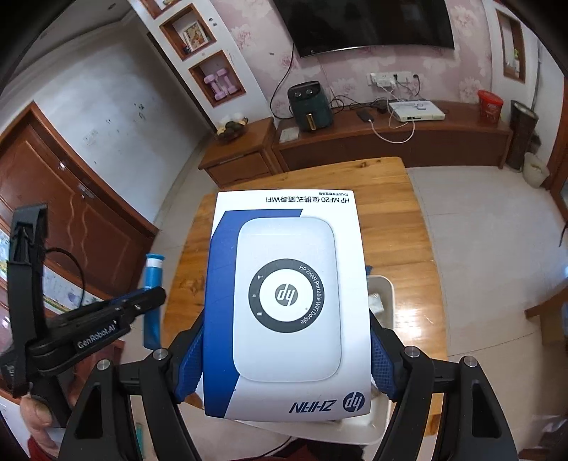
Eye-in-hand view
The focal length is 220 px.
> I want to know how far pixel (250, 195) is from pixel (233, 315). In centimeters, please.
6.0 cm or so.
> Estimate the distance between the camera and pixel (233, 315). In centimeters, please.
8.7 cm.
> how far is pixel (281, 303) from pixel (266, 220) in real life
In centimeters, please.
Approximately 3.9 cm.
> How far is pixel (290, 393) to pixel (338, 386) in centimeters?
Straight line: 2.0 cm.
> Which one is more in the foreground, pixel (250, 195) or pixel (330, 366)?
Pixel (330, 366), it seems.
